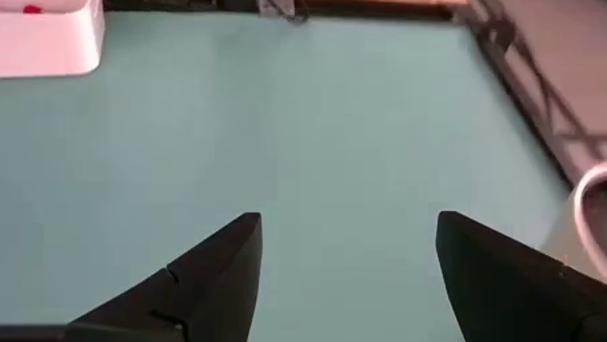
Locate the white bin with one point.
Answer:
[2,24]

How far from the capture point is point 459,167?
461 mm

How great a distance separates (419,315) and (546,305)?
0.302m

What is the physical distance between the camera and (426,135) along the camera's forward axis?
19.29 inches

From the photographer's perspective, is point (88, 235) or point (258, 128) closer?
point (88, 235)

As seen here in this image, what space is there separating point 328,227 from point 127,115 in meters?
0.249

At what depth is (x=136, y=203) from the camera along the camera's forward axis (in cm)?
39.5

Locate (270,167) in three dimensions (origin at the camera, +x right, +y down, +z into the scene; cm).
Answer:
(-3.3, -0.4, 43.6)

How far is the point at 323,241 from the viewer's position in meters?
0.386

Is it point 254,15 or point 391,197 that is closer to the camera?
point 391,197

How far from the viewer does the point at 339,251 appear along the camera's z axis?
380 mm

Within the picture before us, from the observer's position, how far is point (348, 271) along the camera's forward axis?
368 millimetres

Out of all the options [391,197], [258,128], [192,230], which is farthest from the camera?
[258,128]

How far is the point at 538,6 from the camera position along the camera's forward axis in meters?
2.530

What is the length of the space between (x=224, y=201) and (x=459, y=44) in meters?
0.431

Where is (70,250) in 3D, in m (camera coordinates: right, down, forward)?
(-0.190, 0.064, 0.359)

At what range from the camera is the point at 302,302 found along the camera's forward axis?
346mm

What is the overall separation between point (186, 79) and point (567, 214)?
413mm
